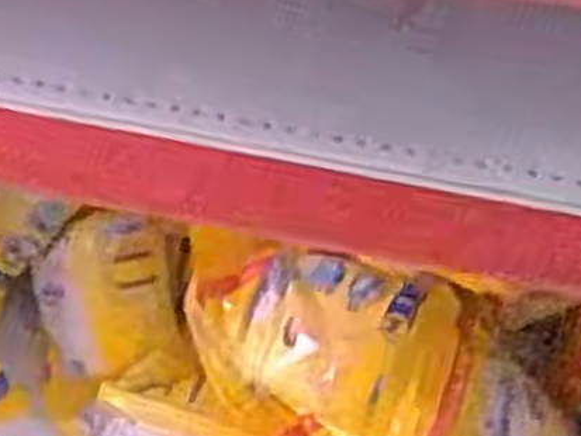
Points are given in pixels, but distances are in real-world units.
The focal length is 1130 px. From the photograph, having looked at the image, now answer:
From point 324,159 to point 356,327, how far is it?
0.229m

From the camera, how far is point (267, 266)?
0.835m

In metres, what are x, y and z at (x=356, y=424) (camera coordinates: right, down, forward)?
(0.047, 0.145, 0.796)

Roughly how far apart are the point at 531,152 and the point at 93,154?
228mm

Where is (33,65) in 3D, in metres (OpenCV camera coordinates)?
(-0.139, -0.082, 0.604)

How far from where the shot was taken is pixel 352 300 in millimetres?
800

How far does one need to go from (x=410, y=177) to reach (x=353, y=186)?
29 millimetres

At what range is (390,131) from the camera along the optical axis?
587 millimetres

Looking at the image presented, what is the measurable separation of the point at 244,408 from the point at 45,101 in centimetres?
32.9

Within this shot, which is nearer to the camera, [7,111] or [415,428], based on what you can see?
[7,111]

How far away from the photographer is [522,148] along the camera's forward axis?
22.83 inches

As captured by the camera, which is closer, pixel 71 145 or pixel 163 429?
pixel 71 145

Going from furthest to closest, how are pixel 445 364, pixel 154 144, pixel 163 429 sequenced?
pixel 163 429, pixel 445 364, pixel 154 144

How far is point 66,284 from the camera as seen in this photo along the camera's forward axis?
896 mm

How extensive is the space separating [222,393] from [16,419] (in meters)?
0.175

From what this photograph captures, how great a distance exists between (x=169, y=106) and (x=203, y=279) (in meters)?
0.279

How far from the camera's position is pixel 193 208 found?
60.7 cm

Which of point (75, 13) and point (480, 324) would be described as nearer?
point (75, 13)

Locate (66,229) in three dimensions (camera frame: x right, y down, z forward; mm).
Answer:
(-177, 9, 882)

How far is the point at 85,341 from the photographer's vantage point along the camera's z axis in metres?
0.904

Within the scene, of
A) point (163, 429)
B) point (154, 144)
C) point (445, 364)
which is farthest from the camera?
point (163, 429)

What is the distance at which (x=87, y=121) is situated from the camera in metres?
0.602

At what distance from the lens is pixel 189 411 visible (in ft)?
2.808
